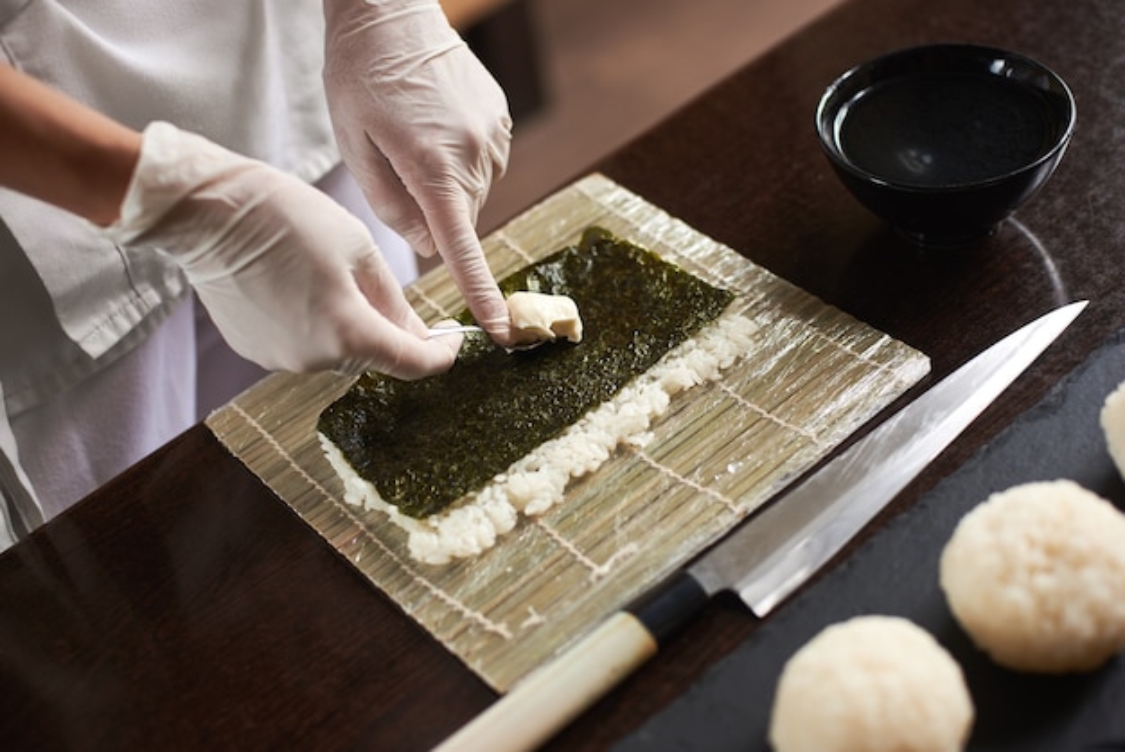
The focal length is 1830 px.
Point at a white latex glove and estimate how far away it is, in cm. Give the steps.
Location: (275, 263)
Endpoints: (139, 166), (441, 371)
Apparent size = √((441 − 139)² + (371 − 166)²) = 365 px
Actual size ≈ 15.1 cm
Distance = focal length × actual size / apparent size = 1830 × 15.1 / 365 = 75.7 cm
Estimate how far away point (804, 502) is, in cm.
74.3
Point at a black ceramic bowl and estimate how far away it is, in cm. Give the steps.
Location: (946, 137)
Endpoints: (822, 144), (1073, 128)
Apparent size = √((1073 − 822)² + (144 − 128)²) = 252 px
Actual size ≈ 11.7 cm
Distance = focal length × actual size / apparent size = 1830 × 11.7 / 252 = 85.0 cm
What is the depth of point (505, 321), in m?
0.824
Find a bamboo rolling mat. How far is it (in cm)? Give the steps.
Location: (628, 488)
Endpoints: (331, 542), (897, 342)
Apparent size = √((897 − 331)² + (542 − 342)²) = 600 px
Actual size ≈ 25.6 cm
Distance = focal length × actual size / apparent size = 1830 × 25.6 / 600 = 78.1 cm
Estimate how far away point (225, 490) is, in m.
0.806
